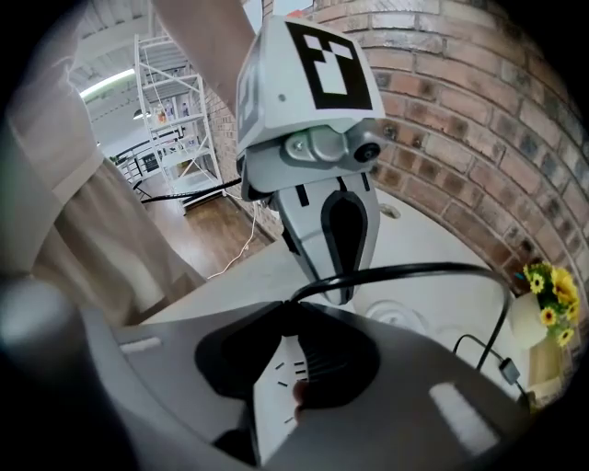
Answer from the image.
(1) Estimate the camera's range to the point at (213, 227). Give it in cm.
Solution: around 129.6cm
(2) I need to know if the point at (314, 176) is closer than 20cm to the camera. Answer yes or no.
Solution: yes
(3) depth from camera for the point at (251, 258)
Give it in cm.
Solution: around 18.7cm
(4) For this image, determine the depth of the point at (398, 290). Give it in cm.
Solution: around 15.8cm
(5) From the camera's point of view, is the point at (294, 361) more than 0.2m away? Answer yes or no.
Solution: no
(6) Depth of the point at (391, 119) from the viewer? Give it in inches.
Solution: around 9.5in
